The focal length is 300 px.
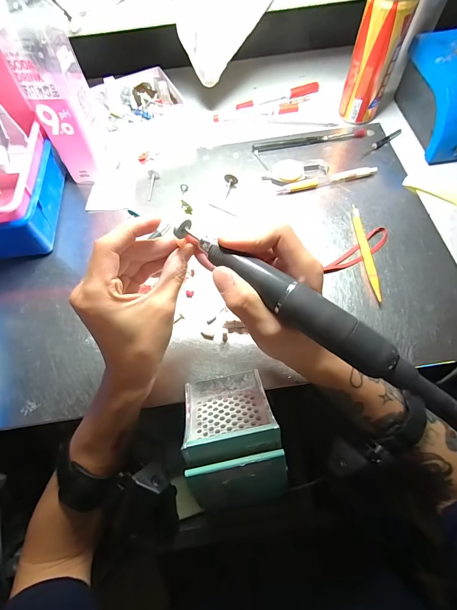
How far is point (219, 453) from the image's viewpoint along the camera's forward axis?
222mm

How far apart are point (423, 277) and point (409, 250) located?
0.120ft

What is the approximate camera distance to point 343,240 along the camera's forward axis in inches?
14.44

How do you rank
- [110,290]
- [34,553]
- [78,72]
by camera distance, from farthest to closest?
[78,72] > [34,553] > [110,290]

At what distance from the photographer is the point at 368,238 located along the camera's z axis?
0.365 metres

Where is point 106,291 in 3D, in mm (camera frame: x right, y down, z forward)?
(-82, -9, 202)

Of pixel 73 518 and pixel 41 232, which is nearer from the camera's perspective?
pixel 73 518

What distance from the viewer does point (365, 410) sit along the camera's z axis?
0.828 ft

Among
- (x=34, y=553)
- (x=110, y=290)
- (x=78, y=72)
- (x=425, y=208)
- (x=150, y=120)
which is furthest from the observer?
(x=150, y=120)

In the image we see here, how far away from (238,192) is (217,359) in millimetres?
231

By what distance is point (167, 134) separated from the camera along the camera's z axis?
460 millimetres

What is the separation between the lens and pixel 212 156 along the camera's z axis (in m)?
0.443

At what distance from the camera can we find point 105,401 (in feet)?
0.799

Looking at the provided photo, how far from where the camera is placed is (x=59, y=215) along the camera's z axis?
0.394 m

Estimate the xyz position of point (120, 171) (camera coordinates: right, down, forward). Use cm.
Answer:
(-15.7, -19.5, 43.9)

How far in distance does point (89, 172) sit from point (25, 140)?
79 millimetres

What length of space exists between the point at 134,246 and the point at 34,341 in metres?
0.195

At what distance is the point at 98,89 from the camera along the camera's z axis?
0.466m

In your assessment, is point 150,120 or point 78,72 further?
point 150,120

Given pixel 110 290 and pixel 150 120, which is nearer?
pixel 110 290

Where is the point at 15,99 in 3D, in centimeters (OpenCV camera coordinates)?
(-23.1, -22.4, 32.6)

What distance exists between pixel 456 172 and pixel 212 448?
0.488 metres

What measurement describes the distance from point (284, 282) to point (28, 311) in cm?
30.0
